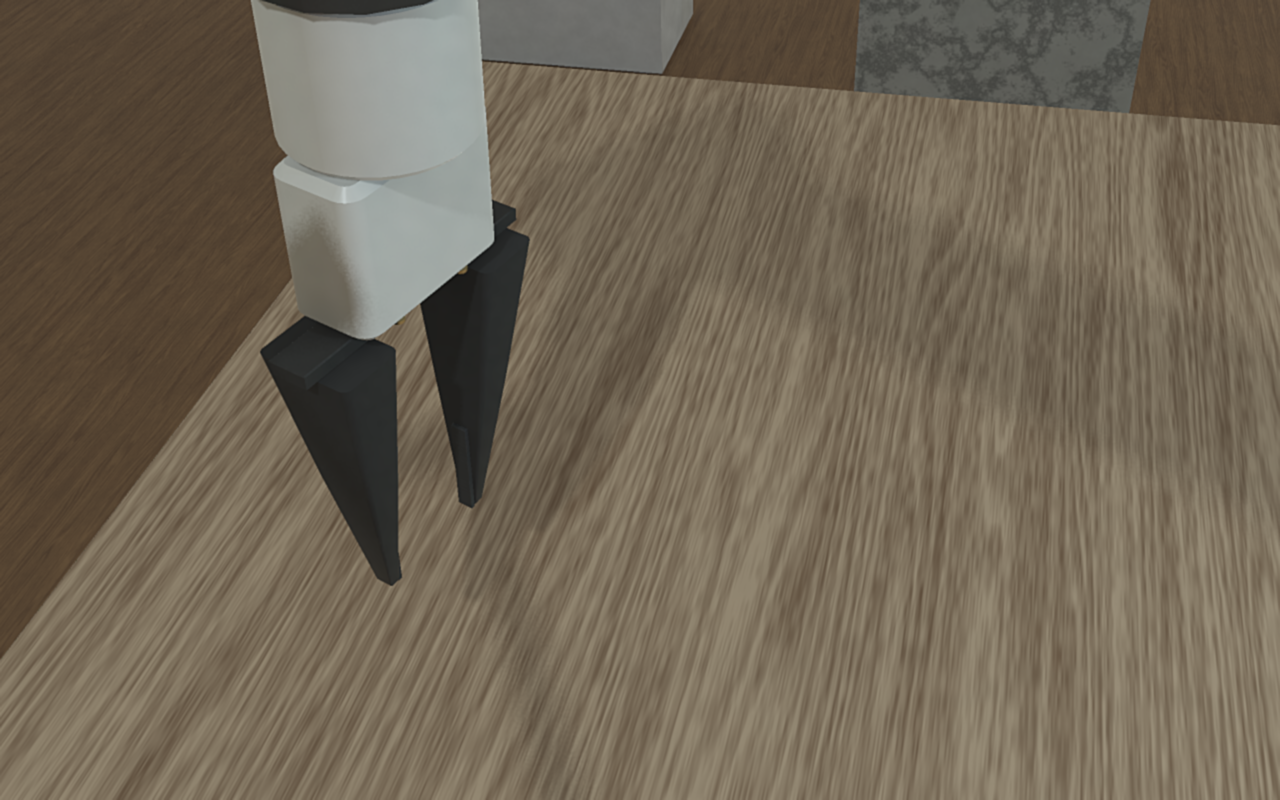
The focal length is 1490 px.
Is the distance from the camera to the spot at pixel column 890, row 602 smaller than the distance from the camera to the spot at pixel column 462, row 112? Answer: nope
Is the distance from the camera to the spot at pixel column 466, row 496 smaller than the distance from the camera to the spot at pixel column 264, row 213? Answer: yep
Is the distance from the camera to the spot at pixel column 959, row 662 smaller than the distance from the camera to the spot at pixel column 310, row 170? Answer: nope
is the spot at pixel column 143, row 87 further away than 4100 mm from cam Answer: nope
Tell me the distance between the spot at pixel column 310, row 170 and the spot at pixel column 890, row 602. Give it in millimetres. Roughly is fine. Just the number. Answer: 366
